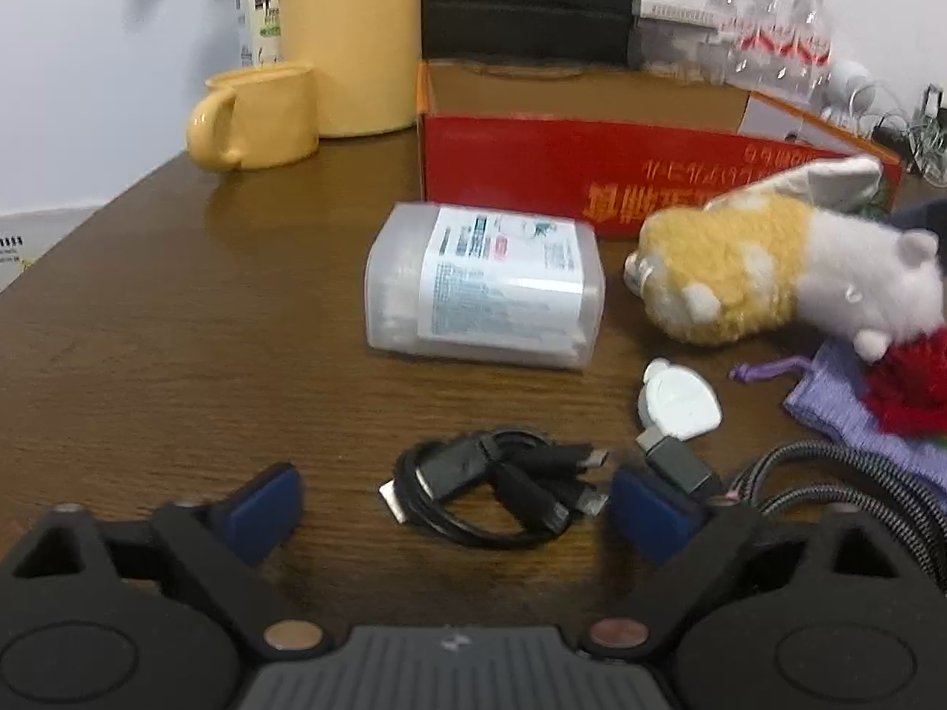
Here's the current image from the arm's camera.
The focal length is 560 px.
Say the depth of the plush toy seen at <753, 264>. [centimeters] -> about 18.5 centimeters
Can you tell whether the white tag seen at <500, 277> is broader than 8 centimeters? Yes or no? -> no
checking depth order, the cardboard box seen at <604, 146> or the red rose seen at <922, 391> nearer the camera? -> the red rose
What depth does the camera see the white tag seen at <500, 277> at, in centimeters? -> about 18.4 centimeters
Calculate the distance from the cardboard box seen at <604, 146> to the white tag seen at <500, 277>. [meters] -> about 0.130 meters
